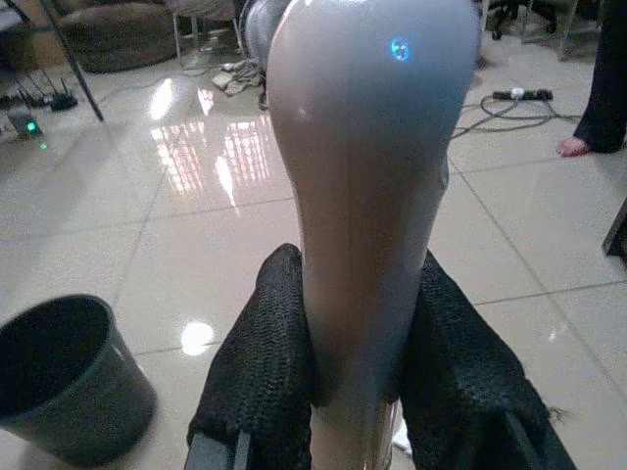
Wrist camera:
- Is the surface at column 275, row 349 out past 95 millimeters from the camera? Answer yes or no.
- no
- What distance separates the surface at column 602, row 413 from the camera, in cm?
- 67.6 centimeters
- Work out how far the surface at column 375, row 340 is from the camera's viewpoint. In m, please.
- 0.064 meters
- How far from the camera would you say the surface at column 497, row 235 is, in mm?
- 1018 millimeters
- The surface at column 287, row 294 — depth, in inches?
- 2.7 inches
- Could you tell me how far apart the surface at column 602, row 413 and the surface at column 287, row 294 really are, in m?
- 0.828 meters
